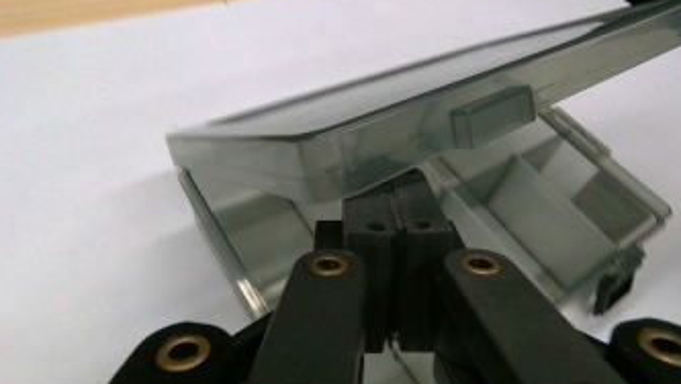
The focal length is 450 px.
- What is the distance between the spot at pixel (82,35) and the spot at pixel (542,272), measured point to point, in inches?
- My estimate is 12 in.
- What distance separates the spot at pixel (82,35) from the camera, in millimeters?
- It's about 287 mm away.
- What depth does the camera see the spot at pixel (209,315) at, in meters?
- I'd say 0.19 m.
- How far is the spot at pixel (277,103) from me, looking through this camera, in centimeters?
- Its depth is about 27 cm.
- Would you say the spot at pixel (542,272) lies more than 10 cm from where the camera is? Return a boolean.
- true
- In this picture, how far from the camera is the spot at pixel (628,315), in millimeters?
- The depth is 222 mm.
